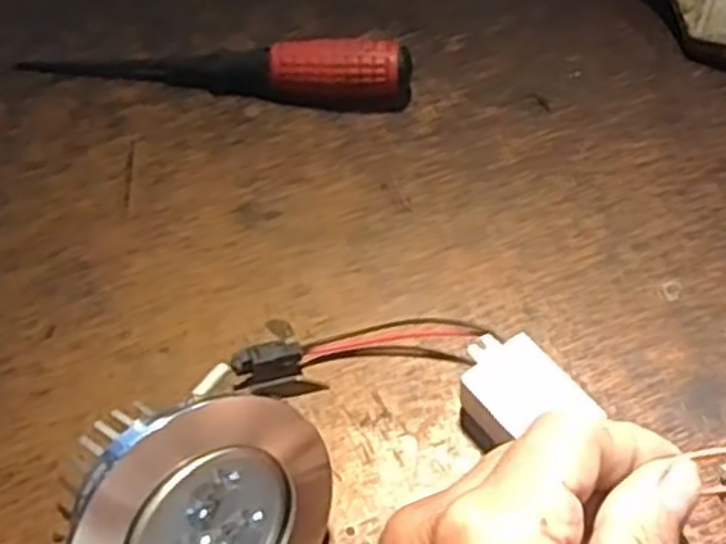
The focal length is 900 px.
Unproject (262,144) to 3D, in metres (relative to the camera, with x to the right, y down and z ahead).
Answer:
(-0.042, -0.053, 0.380)

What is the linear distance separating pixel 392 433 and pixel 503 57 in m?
0.19

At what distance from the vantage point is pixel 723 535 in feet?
0.93

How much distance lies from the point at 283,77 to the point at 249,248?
3.05 inches

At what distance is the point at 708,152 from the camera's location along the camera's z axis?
0.37m

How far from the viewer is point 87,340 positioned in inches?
13.02

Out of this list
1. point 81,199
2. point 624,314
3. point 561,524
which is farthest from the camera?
point 81,199

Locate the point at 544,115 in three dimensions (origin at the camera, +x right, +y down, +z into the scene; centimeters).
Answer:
(7.8, -6.6, 38.5)

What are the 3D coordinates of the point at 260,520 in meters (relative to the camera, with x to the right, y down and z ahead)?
(-0.031, 0.075, 0.267)

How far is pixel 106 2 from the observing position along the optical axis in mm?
428

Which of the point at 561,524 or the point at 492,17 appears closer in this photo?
the point at 561,524

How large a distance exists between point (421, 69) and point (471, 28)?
0.112ft

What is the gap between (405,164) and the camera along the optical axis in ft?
1.22

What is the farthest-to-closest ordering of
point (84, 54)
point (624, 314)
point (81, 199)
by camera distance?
point (84, 54) → point (81, 199) → point (624, 314)

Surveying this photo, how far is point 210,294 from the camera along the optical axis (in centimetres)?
34.3

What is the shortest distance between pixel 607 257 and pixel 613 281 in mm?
11

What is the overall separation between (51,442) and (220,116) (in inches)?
6.11

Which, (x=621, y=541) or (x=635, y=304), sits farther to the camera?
(x=635, y=304)

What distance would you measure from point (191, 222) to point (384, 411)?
11.2 cm

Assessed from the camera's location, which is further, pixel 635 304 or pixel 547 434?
pixel 635 304

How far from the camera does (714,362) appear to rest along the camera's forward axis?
0.32m

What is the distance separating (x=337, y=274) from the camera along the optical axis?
34.7cm

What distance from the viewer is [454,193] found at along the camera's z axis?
364 millimetres
